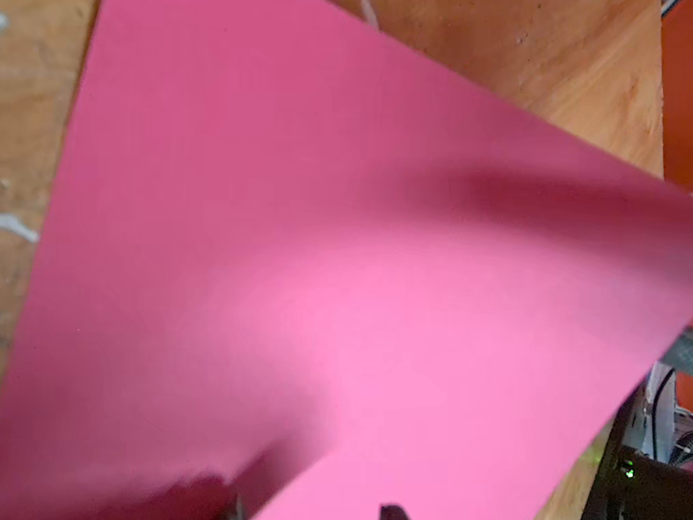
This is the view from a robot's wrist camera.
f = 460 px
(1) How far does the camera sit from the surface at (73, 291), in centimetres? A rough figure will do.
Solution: 7 cm
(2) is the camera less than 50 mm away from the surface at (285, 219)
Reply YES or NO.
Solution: NO
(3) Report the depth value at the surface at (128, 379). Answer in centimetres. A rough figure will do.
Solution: 7 cm
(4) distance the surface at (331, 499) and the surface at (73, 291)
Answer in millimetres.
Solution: 79 mm
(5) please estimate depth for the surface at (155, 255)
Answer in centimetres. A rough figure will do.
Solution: 8 cm
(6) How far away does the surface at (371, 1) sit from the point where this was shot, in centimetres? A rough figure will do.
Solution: 12 cm
